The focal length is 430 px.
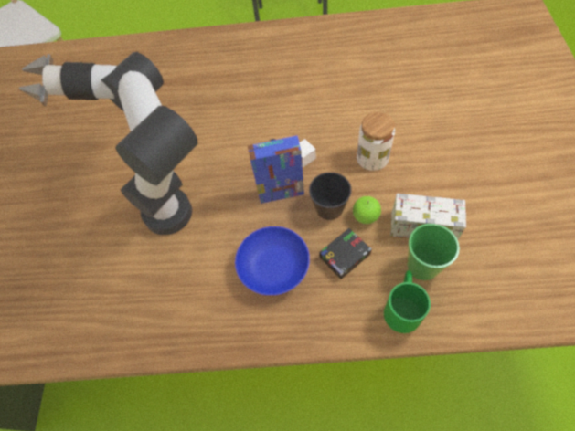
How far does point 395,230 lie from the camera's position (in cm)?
90.6

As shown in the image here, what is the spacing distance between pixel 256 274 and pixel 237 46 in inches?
28.22

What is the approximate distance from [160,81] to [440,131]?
657mm

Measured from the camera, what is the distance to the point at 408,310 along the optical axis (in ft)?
2.77

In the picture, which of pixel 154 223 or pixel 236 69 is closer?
pixel 154 223

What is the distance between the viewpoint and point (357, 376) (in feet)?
5.44

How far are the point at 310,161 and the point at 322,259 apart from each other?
25.6cm

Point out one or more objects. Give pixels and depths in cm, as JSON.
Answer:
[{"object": "cup", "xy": [431, 250], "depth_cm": 88.7}, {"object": "jar", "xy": [375, 141], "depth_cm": 92.4}, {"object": "mug", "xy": [406, 306], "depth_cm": 84.9}, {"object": "box", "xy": [277, 169], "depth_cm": 89.2}]

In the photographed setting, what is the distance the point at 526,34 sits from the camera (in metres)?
1.20

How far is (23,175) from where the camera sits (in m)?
1.08

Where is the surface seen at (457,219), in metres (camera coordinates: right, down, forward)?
(0.335, 0.008, 0.856)

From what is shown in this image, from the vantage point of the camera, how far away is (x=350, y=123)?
1.09 m

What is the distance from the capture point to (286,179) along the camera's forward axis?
3.050ft

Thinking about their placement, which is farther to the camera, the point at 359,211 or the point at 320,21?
the point at 320,21

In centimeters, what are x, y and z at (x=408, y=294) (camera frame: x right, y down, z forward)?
(23.2, 15.2, 83.7)

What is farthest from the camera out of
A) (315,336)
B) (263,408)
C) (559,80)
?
(263,408)

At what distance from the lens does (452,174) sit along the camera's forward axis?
39.17 inches

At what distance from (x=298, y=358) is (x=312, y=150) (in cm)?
46.4
